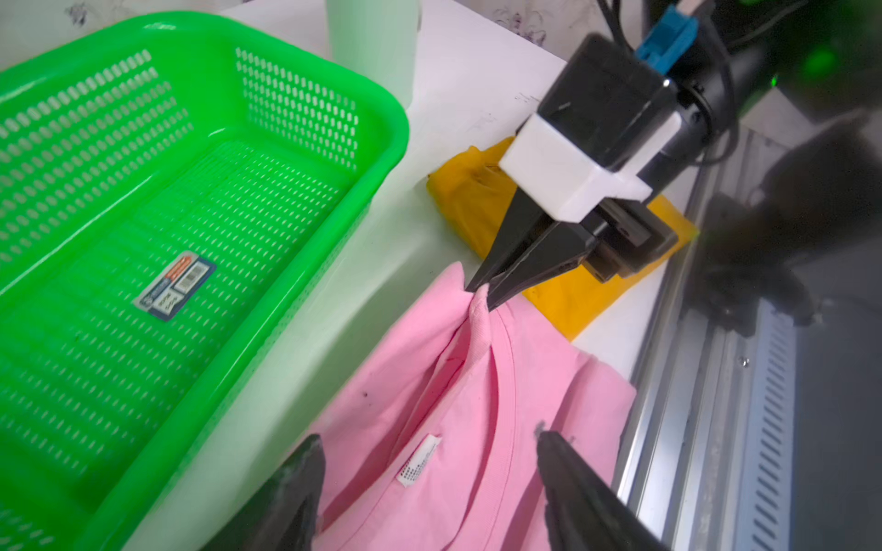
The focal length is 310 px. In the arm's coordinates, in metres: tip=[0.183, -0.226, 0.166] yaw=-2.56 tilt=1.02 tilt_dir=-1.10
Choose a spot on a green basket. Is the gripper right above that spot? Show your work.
Green basket: at (285, 109)
Going straight down, the gripper lands at: (403, 457)
Gap right in the image ≈ -0.135 m
Gap up in the image ≈ 0.286 m
Image right, in the arm's axes = (cos(yaw), sin(yaw)) = (cos(-2.56), sin(-2.56)) = (-0.836, -0.549)
Image up, in the arm's axes = (-sin(yaw), cos(yaw)) = (0.549, -0.836)
Move = gap right * image right + gap up * image up = -0.135 * (-0.836, -0.549) + 0.286 * (0.549, -0.836) = (0.270, -0.165) m
Goal = tip + move = (0.183, -0.226) + (0.270, -0.165) = (0.453, -0.391) m
Length of the move = sqrt(0.270^2 + (-0.165)^2) = 0.316 m
Lined up (within 0.02 m)? 0.316 >= 0.02, so no
